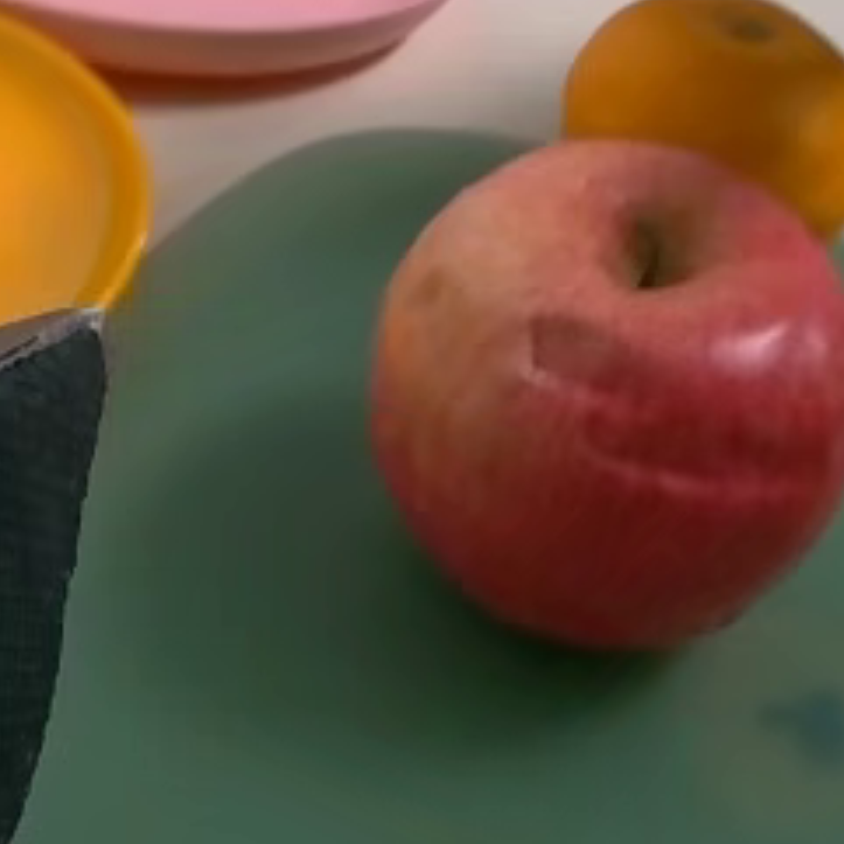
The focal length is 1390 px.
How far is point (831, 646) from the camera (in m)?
0.234
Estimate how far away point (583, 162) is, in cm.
22.6
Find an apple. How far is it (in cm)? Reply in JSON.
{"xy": [621, 379], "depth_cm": 18.7}
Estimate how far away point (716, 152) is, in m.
0.302
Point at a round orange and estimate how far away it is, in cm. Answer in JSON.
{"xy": [723, 75], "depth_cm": 30.5}
